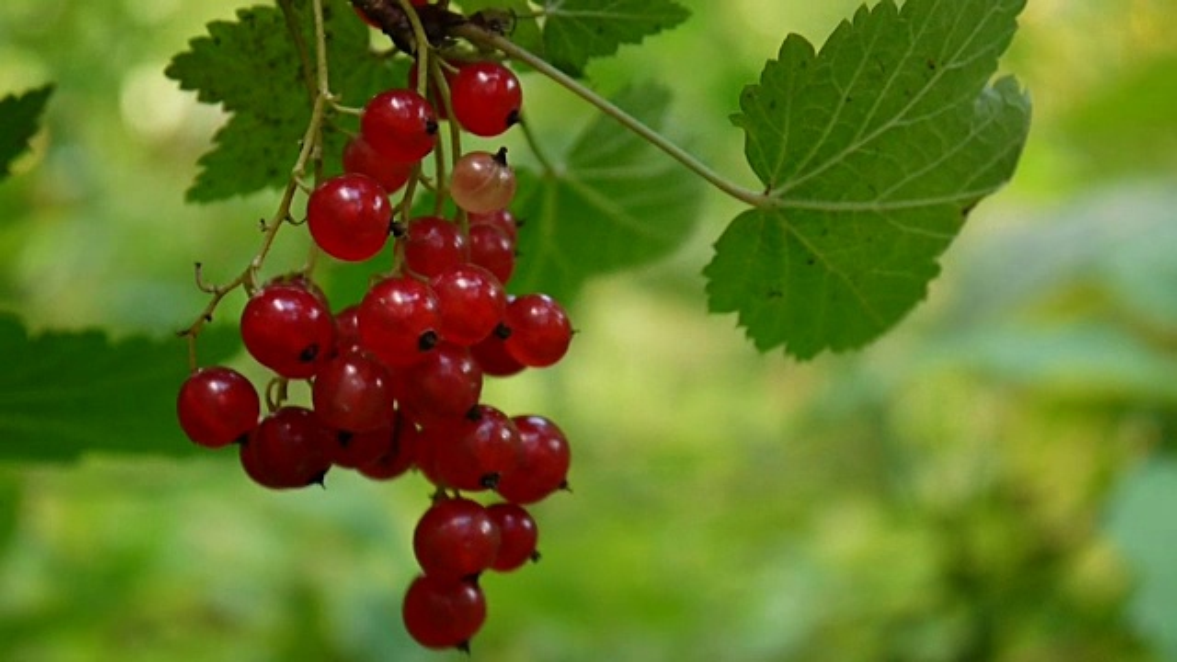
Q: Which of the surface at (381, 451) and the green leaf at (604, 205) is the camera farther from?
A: The green leaf at (604, 205)
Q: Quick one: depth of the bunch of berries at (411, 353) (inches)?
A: 8.5 inches
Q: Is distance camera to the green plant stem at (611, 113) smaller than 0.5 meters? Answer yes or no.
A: Yes
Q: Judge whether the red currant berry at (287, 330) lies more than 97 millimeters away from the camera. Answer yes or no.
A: Yes
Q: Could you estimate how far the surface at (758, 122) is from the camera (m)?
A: 0.238 meters
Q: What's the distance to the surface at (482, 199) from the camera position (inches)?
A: 8.9 inches
